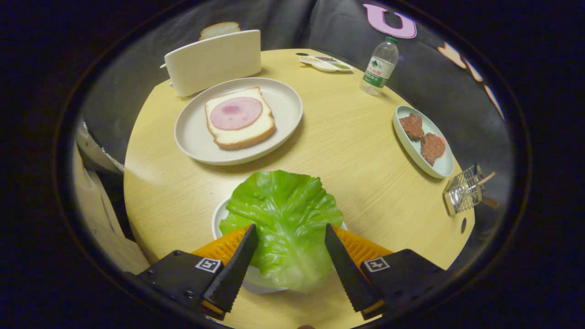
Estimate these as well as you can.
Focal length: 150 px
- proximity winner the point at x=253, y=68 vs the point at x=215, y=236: The point at x=215, y=236
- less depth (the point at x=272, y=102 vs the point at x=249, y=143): The point at x=249, y=143
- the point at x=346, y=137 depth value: 23.4 cm
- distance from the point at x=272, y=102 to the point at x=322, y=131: 10.4 cm
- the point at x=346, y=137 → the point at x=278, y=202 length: 17.0 cm
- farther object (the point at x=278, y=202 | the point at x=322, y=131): The point at x=322, y=131
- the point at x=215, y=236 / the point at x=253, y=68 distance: 37.4 cm
